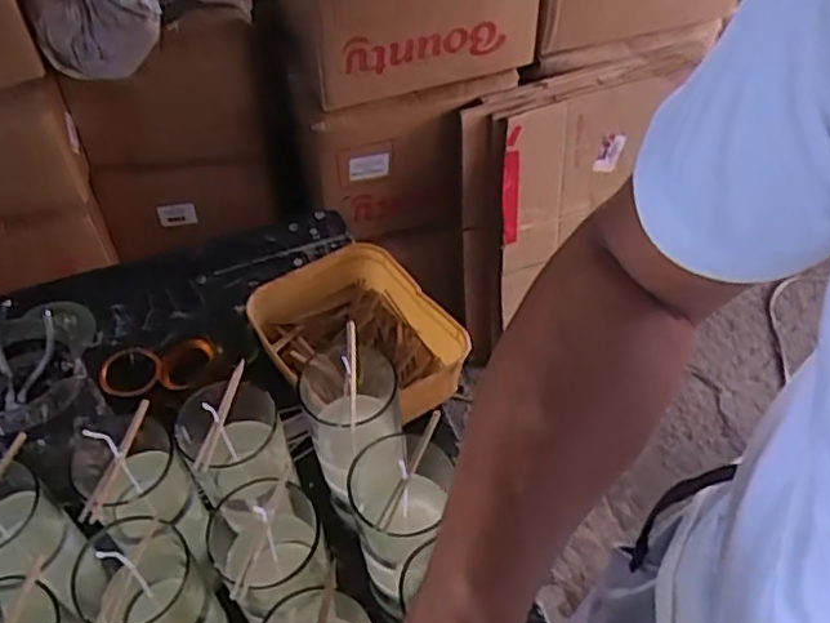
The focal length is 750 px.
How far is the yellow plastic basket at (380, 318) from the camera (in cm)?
75.3
